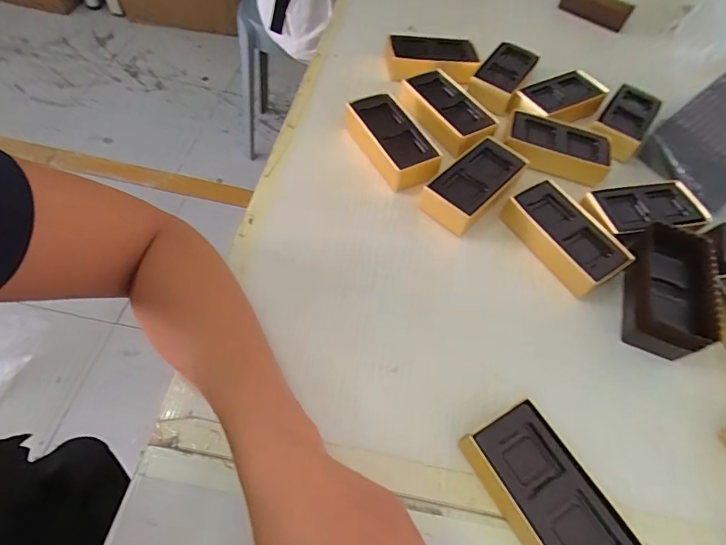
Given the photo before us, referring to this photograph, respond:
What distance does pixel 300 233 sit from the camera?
1.331 feet

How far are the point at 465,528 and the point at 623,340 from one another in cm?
21.8

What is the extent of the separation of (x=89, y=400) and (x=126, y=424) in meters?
0.12

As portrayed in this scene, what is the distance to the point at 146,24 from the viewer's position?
6.834 feet

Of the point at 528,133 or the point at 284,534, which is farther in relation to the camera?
the point at 528,133

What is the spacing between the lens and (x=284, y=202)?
1.421 feet

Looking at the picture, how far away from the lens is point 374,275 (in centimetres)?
38.8

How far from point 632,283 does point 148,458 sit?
42.1 cm

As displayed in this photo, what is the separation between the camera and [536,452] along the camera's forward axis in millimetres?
294

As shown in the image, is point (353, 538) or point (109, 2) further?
point (109, 2)

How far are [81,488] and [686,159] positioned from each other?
742mm

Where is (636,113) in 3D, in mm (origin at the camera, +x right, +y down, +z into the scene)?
(358, -208, 563)

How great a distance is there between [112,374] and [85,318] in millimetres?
166

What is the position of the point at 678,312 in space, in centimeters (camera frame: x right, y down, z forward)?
(27.7, 3.5, 37.8)

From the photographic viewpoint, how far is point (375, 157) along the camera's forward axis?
1.502 ft

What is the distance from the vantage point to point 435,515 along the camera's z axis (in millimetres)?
290

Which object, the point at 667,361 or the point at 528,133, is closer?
the point at 667,361

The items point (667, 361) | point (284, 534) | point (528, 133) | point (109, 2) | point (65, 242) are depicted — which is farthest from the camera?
point (109, 2)

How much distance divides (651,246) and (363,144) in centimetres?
30.0

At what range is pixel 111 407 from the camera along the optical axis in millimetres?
1063

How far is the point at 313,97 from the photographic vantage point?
1.721ft

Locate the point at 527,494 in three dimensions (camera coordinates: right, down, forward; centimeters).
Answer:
(10.8, 14.5, 28.2)

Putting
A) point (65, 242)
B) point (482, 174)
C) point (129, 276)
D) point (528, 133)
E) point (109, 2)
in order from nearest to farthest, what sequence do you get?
point (65, 242) → point (129, 276) → point (482, 174) → point (528, 133) → point (109, 2)
